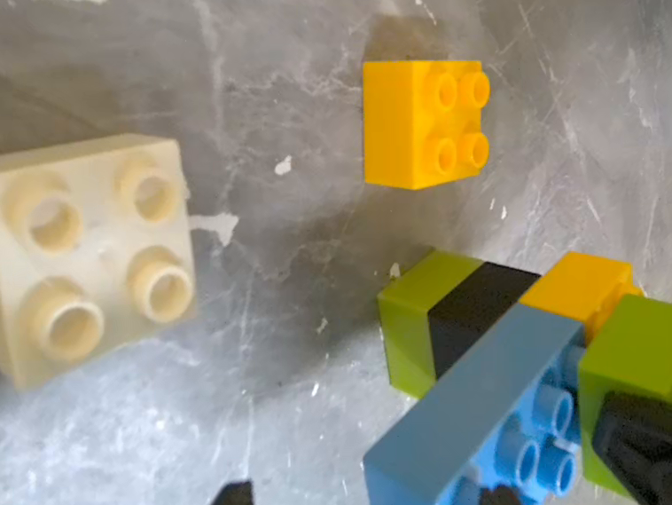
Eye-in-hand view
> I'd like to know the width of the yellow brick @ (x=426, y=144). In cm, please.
3.4 cm
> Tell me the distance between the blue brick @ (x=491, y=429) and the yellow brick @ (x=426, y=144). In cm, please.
6.7 cm
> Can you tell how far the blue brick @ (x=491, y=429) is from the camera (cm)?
12.2 cm
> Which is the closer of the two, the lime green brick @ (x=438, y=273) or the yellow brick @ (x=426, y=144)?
the yellow brick
